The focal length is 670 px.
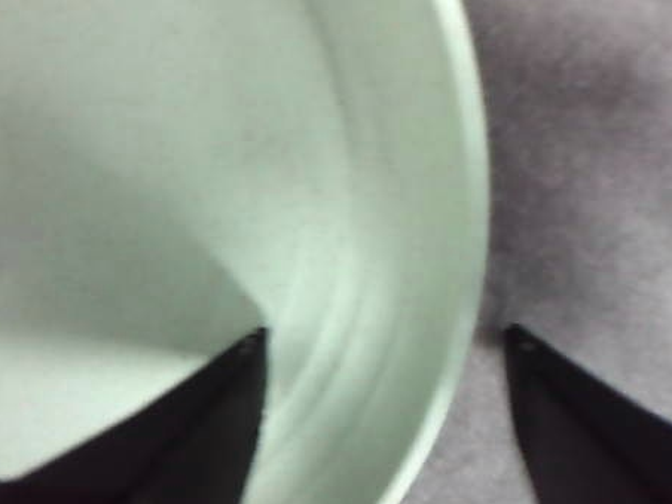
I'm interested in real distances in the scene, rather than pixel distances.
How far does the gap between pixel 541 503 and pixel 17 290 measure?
4.14 inches

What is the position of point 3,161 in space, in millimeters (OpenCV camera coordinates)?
(-61, -17, 129)

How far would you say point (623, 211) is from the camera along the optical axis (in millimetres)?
128

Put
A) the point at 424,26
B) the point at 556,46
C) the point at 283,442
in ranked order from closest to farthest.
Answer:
1. the point at 424,26
2. the point at 556,46
3. the point at 283,442

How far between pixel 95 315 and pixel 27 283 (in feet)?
0.046

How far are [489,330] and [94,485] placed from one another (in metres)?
0.083

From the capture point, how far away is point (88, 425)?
14.7 centimetres

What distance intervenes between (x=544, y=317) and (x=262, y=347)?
5.7 centimetres

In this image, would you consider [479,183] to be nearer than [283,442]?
Yes

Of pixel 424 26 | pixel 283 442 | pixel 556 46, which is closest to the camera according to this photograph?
pixel 424 26

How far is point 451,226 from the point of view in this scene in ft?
0.363

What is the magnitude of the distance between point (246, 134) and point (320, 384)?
0.051 meters

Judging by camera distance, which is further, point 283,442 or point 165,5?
point 283,442

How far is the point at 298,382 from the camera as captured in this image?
137 mm

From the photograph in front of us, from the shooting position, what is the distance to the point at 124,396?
14.4 cm

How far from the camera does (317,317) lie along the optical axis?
0.434 ft

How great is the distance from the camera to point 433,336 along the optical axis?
0.117 metres

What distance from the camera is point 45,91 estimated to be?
12.3cm

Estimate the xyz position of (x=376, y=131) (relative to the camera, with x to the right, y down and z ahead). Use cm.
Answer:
(0.7, -2.1, 11.4)

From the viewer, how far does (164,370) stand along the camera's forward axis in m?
0.141

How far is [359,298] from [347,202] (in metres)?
0.018

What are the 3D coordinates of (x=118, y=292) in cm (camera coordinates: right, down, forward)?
(-4.2, 0.8, 13.6)
